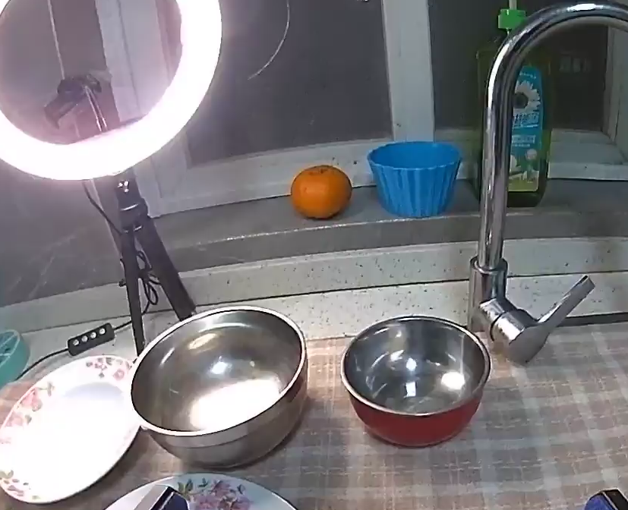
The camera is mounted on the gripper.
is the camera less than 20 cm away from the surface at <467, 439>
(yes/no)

No.

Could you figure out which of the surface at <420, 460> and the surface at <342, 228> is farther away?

The surface at <342, 228>.

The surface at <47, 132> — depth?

Approximately 42.4 cm.

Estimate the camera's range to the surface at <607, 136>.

Approximately 63.8 cm.

